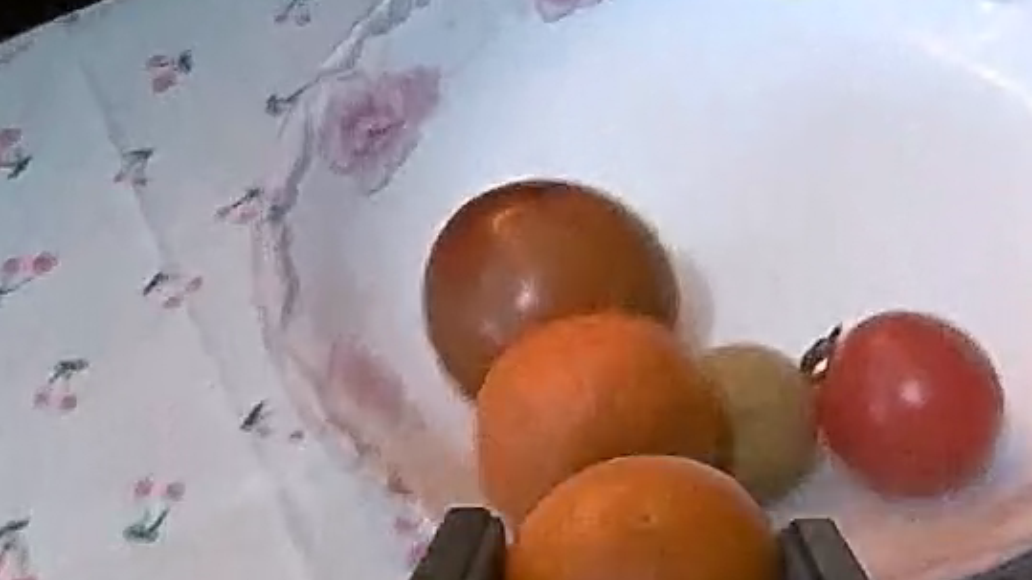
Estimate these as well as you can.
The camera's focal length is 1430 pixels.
**If a portrait-mode effect kept the foreground crisp and blurred the background, which of the red tomato at (910, 395) or the small orange at (644, 577) would end up sharper?
1: the small orange
2: the red tomato**
1

**False or true: from the camera, it is false that the small orange at (644, 577) is left of the red tomato at (910, 395)?
1: true
2: false**
2

**Relative to the red tomato at (910, 395), does the small orange at (644, 577) belong to the background or the foreground of the shot?
1: the background
2: the foreground**
2

**If the red tomato at (910, 395) and the small orange at (644, 577) swapped places, which one would move rightward in the picture, the small orange at (644, 577) or the red tomato at (910, 395)?
1: the red tomato
2: the small orange**
2

